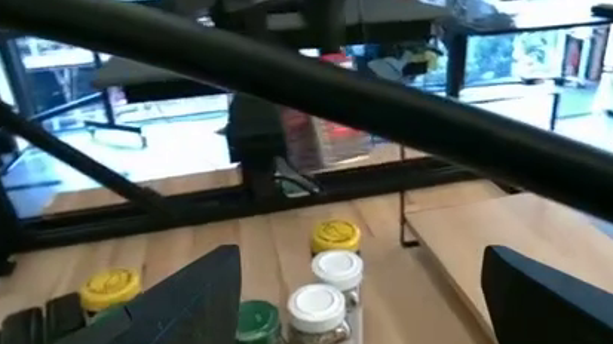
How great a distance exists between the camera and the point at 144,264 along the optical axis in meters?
0.623

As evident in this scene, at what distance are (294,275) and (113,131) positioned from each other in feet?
10.311

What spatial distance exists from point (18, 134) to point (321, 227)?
41.4 cm

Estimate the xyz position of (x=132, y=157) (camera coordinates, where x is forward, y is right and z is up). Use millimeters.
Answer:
(2945, -1054, 84)

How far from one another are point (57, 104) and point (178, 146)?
1.072 metres

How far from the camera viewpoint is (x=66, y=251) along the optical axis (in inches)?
26.26

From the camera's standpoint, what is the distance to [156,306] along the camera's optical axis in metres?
0.074

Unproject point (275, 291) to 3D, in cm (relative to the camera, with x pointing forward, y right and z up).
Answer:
(55.4, -3.6, -13.8)

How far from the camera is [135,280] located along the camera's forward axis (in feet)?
1.372

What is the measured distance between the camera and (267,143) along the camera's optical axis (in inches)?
26.26

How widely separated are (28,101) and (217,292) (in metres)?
3.685

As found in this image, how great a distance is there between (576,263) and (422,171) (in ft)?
1.051

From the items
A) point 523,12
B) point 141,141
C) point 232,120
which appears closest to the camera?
point 232,120

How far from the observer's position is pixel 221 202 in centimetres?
72.5

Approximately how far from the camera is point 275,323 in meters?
0.351

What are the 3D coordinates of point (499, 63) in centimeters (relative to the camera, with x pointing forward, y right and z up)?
(350.6, 142.1, 80.1)

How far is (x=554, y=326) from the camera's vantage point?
7.7cm

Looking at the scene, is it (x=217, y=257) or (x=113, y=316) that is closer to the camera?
(x=113, y=316)

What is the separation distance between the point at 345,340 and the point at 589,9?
9.992ft

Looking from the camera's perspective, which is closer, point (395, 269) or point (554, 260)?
point (554, 260)

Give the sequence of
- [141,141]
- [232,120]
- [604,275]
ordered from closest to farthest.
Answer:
[604,275] < [232,120] < [141,141]

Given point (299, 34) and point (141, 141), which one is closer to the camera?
point (299, 34)

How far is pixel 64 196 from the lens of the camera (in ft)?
2.667
